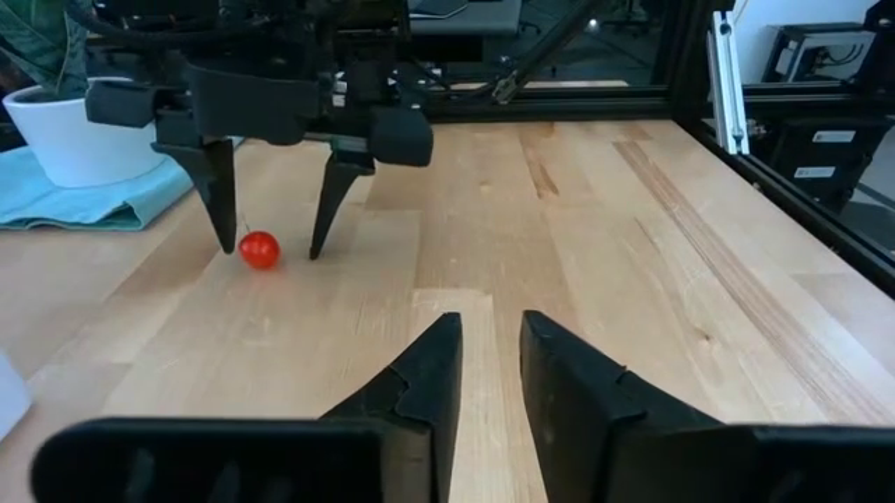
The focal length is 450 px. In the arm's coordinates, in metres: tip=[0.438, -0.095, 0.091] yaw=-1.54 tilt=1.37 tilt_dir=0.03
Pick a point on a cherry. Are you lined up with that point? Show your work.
Cherry: pixel (259, 250)
Going straight down, the gripper lands: below the picture
Gap right in the picture ≈ -0.134 m
Gap up in the picture ≈ 0.161 m
Picture right, in the arm's axes = (cos(yaw), sin(yaw)) = (cos(-1.54), sin(-1.54)) = (0.031, -1.000)
Picture up, in the arm's axes = (-sin(yaw), cos(yaw)) = (1.000, 0.031)
Move = gap right × picture right + gap up × picture up = -0.134 × (0.031, -1.000) + 0.161 × (1.000, 0.031) = (0.157, 0.139) m
Target = tip + move = (0.438, -0.095) + (0.157, 0.139) = (0.595, 0.044) m
Distance to move = √(0.157² + 0.139²) = 0.210 m
Lined up (within 0.02 m)? 0.210 ≥ 0.02, so no
